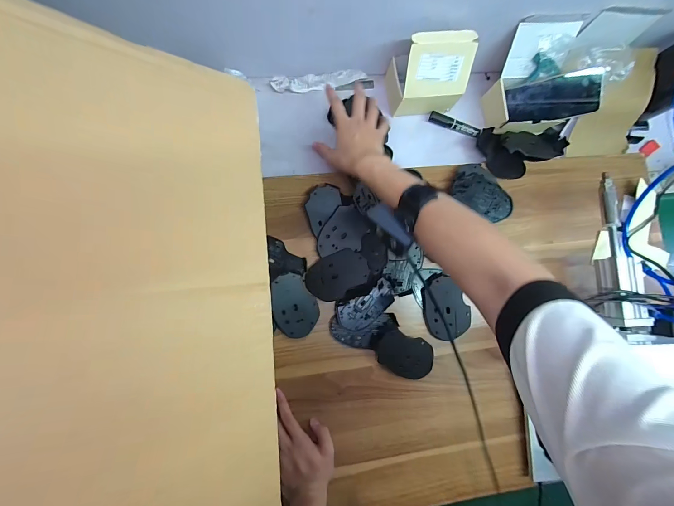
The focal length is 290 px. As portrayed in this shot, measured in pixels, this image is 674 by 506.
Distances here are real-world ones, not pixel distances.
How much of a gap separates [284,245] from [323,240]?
6.9 centimetres

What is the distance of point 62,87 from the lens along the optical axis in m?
0.174

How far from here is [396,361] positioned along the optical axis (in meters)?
0.501

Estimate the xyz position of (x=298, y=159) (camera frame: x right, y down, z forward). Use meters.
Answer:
(-0.075, -0.182, 0.571)

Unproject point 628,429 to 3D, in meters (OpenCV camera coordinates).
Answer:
(0.166, 0.100, 0.167)

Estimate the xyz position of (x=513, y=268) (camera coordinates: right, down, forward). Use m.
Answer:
(0.164, 0.014, 0.272)

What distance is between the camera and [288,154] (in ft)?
1.863

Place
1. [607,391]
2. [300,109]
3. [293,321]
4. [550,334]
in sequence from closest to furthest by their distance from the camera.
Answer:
[607,391] < [550,334] < [293,321] < [300,109]

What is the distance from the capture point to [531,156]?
570 millimetres

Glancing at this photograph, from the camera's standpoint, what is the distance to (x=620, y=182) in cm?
60.6

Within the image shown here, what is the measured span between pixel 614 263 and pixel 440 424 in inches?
15.76

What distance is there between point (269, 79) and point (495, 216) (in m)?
0.499

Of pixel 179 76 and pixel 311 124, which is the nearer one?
pixel 179 76

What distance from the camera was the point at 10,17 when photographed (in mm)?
151

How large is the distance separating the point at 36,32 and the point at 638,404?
0.395m

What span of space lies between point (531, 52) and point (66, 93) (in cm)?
67.5

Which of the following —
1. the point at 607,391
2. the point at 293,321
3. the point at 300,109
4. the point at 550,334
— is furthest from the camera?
the point at 300,109

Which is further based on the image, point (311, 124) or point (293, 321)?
point (311, 124)

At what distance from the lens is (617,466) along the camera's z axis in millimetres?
167

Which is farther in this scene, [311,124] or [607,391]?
[311,124]

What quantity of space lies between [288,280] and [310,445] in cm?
26.3

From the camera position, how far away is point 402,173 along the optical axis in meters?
0.396

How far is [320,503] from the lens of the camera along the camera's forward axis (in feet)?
1.434
